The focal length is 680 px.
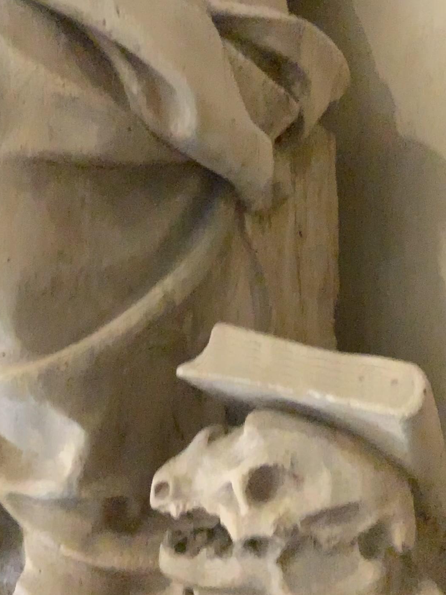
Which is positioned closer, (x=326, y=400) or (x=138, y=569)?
(x=326, y=400)

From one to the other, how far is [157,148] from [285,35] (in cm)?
37

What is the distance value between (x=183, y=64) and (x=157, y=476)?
68cm

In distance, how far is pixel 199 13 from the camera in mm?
1268

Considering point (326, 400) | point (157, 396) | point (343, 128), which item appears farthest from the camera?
point (343, 128)

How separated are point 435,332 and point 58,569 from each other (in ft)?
3.29

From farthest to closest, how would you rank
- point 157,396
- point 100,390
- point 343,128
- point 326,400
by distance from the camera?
point 343,128 → point 157,396 → point 100,390 → point 326,400

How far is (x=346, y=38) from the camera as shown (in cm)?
199

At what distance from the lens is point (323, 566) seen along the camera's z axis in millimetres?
1010

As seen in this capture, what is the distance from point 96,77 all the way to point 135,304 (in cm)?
39

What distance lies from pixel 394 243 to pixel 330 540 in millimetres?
991

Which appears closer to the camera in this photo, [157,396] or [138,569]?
[138,569]

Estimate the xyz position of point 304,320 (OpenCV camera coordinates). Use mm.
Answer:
(184, 51, 1542)

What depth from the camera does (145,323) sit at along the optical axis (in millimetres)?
1175

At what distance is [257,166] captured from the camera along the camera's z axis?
1278 mm

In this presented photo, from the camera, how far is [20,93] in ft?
3.44

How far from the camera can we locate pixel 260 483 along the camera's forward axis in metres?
1.02

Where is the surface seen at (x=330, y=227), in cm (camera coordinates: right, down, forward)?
(26, -17, 166)

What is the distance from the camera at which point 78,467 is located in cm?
117

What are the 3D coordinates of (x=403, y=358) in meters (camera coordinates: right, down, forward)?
(0.47, 0.16, 1.77)

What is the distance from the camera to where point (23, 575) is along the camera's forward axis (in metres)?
1.22

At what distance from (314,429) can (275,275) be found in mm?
523

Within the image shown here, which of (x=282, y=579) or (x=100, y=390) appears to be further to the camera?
(x=100, y=390)
